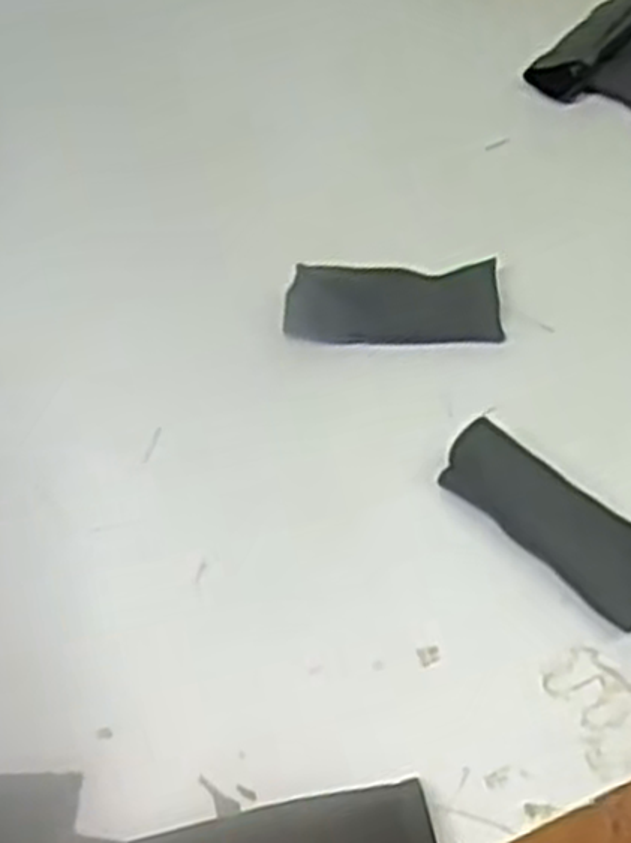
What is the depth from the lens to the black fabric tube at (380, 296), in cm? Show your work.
Edges: (283, 306), (500, 300)
Real size across the view ≈ 10.3 cm
Size in pixels = √((500 - 283)² + (306 - 300)²) = 217 px
Focal length ≈ 1180 px
Distance = focal length × real size / size in pixels = 1180 × 10.3 / 217 = 56.0 cm
